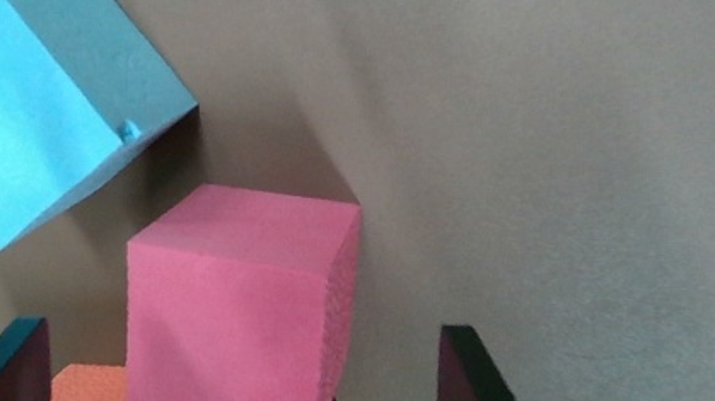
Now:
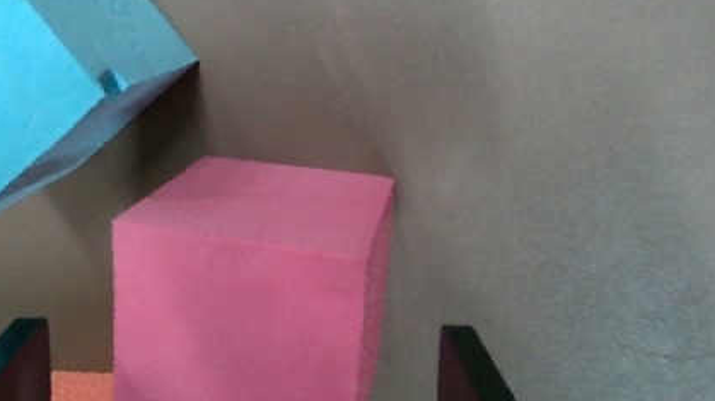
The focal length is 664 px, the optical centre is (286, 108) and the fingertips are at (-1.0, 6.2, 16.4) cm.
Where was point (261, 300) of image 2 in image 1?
[245, 307]
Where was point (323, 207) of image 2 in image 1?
[298, 230]
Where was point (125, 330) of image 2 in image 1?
[136, 330]
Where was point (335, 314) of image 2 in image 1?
[303, 319]
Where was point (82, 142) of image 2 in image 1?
[101, 175]
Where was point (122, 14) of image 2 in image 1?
[135, 69]
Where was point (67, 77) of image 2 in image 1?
[92, 128]
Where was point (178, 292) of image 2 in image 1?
[179, 300]
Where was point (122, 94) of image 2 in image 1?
[135, 140]
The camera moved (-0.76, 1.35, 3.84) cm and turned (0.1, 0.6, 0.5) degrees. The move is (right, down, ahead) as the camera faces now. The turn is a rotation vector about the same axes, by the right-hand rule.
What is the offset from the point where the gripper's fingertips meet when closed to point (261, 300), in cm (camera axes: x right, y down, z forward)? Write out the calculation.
In image 1: (245, 307)
Lens distortion: small
With the camera's turn undone = (245, 307) rotated by (-0.1, -0.6, -0.5) degrees = (240, 309)
Shift in x = 240 - 261 = -21 px
Pixels from centre = 240 - 286 = -46 px
Depth = (focal length * move right - pixels from centre * move ahead) / shift = (664 * (-0.76) - (-46) * 3.84) / (-21) = (-504.64 - (-176.64)) / (-21) = -328 / (-21) = 15.6 cm
Right of the camera = (x - centre x) * depth / focal length = (261 - 286) * 15.6 / 664 = -0.6 cm
Down from the camera = (y - centre y) * depth / focal length = (300 - 108) * 15.6 / 664 = 4.5 cm
Offset = (right, down, depth) - fingertips = (-0.6, 4.5, 15.6) - (-1.0, 6.2, 16.4) = (0.4, -1.7, -0.8) cm
Between the fingers? maybe
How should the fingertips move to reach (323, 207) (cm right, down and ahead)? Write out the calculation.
In image 1: (298, 230)
Lens distortion: small
With the camera's turn undone = (298, 230) rotated by (-0.1, -0.6, -0.5) degrees = (292, 231)
Shift in x = 292 - 323 = -31 px
Pixels from centre = 292 - 286 = 6 px
Depth = (focal length * move right - pixels from centre * move ahead) / shift = (664 * (-0.76) - 6 * 3.84) / (-31) = (-504.64 - 23.04) / (-31) = -527.68 / (-31) = 17.0 cm
Right of the camera = (x - centre x) * depth / focal length = (323 - 286) * 17.0 / 664 = 0.9 cm
Down from the camera = (y - centre y) * depth / focal length = (207 - 108) * 17.0 / 664 = 2.5 cm
Offset = (right, down, depth) - fingertips = (0.9, 2.5, 17.0) - (-1.0, 6.2, 16.4) = (1.9, -3.7, 0.6) cm
Between the fingers? no
